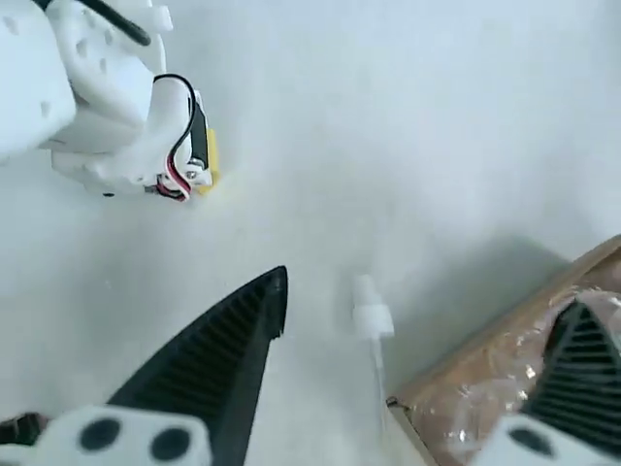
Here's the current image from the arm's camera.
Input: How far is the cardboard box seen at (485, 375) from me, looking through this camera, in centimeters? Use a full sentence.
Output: The depth of the cardboard box seen at (485, 375) is 24.1 centimeters.
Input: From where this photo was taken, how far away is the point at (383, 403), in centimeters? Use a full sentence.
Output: The point at (383, 403) is at a depth of 24.7 centimeters.
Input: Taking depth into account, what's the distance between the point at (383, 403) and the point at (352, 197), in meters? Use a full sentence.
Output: The vector from the point at (383, 403) to the point at (352, 197) has a length of 0.130 meters.
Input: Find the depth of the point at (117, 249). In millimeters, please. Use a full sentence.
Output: The z-distance from the camera to the point at (117, 249) is 276 millimeters.
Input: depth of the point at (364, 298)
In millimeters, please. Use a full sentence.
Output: The point at (364, 298) is at a depth of 269 millimeters.
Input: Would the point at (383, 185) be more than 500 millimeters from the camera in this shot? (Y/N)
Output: N.
